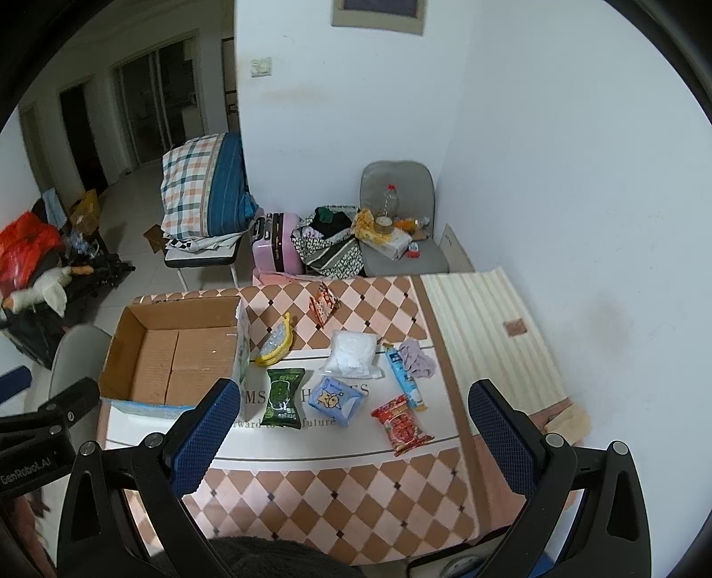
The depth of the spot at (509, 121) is 0.67 m.
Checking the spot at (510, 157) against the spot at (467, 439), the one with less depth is the spot at (467, 439).
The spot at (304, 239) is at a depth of 1.26 m.
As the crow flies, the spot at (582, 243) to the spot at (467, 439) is 0.55 m.
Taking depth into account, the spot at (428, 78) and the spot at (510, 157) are 0.55 m apart.
